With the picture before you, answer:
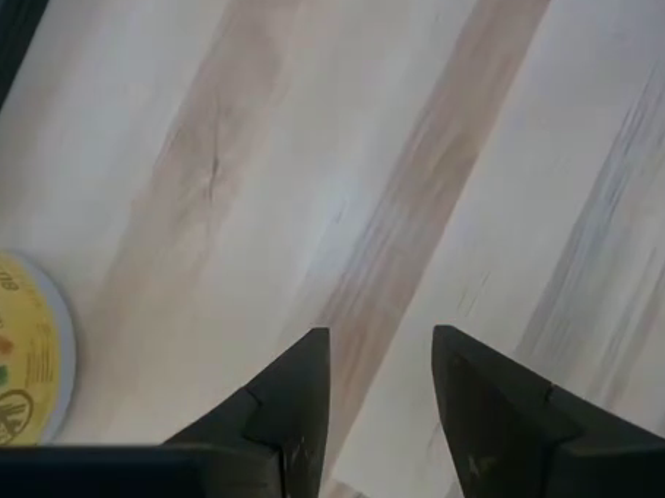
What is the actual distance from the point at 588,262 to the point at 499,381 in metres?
0.124

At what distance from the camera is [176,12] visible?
0.226 meters

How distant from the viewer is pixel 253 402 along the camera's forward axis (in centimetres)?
6.8

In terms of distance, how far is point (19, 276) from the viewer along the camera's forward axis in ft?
0.679

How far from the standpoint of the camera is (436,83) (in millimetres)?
195

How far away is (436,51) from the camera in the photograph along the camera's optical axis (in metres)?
0.196

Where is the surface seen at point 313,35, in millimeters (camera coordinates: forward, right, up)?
(209, -8, 94)

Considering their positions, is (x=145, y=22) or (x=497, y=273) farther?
(x=145, y=22)

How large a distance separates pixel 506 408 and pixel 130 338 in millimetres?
189

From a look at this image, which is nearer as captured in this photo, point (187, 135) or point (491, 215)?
point (491, 215)

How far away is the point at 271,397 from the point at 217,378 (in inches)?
5.71

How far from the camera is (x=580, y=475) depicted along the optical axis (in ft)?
0.170

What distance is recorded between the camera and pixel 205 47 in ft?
0.723

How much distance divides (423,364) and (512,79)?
11.9 centimetres

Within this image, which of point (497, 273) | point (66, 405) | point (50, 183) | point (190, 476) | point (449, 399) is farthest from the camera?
point (50, 183)

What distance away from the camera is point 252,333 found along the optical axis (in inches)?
7.99

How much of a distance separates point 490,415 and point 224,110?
18.3 cm

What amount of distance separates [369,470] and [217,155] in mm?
149

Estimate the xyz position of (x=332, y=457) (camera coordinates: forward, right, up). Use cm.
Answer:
(19.1, 0.0, -8.5)

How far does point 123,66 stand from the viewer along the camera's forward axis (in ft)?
0.752

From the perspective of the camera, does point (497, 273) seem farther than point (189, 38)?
No

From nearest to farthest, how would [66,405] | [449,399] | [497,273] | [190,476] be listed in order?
[190,476] → [449,399] → [497,273] → [66,405]

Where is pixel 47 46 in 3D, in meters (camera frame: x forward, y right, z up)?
(0.240, -0.143, 0.102)
